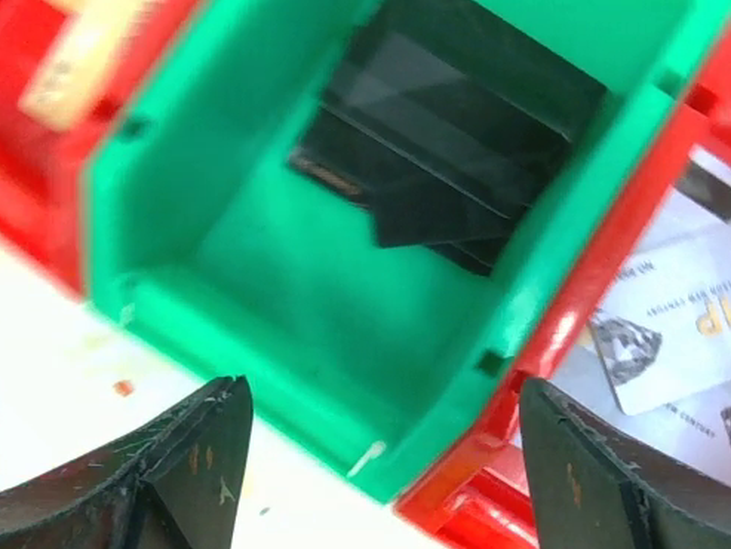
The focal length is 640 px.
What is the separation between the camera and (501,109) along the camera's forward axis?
0.238 metres

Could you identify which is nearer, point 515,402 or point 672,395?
point 515,402

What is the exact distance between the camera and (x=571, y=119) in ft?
0.774

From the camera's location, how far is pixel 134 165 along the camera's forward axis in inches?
6.93

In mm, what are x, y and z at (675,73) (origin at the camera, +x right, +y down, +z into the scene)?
(83, -54, 169)

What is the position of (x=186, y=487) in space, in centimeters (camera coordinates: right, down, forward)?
(-2.9, 3.4, 10.4)

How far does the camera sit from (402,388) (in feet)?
0.788

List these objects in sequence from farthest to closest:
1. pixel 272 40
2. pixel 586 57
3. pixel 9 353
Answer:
pixel 9 353 > pixel 586 57 > pixel 272 40

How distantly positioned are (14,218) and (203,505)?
0.489 feet

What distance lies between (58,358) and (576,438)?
0.214 m

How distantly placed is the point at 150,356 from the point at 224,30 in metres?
0.129

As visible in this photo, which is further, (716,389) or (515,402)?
(716,389)

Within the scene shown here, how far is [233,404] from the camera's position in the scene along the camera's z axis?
0.133m

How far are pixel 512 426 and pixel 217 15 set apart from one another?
13.5 centimetres

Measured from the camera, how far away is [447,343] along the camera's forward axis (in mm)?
239

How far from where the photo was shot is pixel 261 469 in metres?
0.242

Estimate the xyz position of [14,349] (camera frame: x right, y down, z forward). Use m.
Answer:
(-0.136, 0.029, 0.253)

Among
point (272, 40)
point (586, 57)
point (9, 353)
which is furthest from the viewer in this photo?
point (9, 353)

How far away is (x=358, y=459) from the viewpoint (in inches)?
7.73

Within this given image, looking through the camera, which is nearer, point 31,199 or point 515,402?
point 515,402

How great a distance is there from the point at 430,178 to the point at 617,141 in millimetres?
82

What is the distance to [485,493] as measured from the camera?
0.199 m
